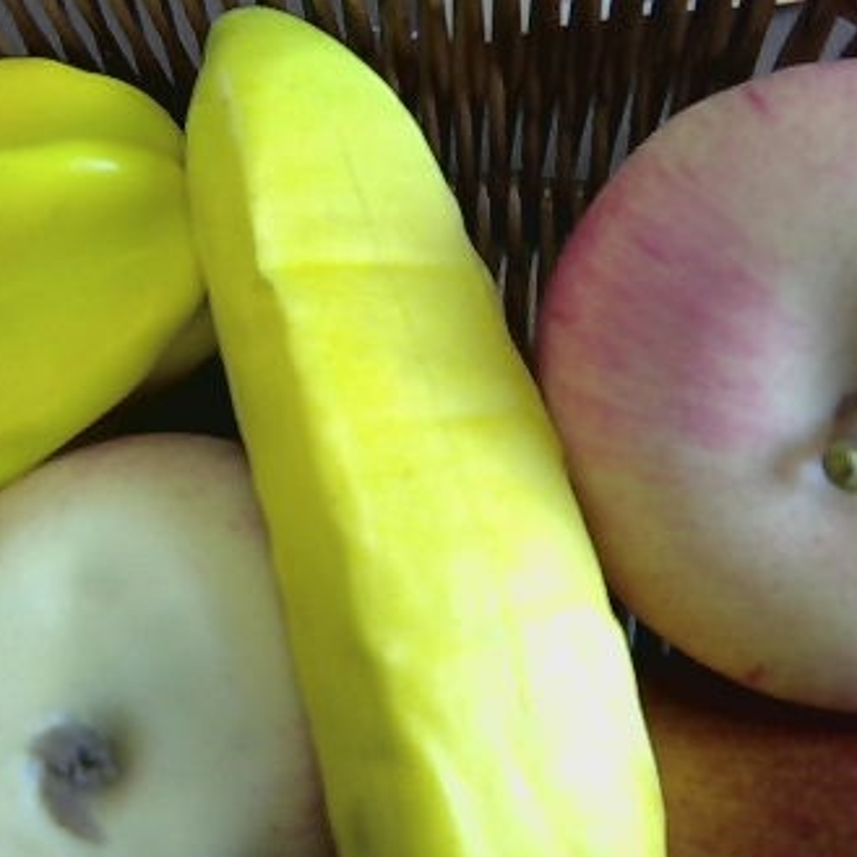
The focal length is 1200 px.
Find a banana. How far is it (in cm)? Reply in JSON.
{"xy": [467, 683], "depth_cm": 12.6}
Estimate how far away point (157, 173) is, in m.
0.172
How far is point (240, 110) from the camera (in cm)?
15.4
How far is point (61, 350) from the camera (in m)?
0.168
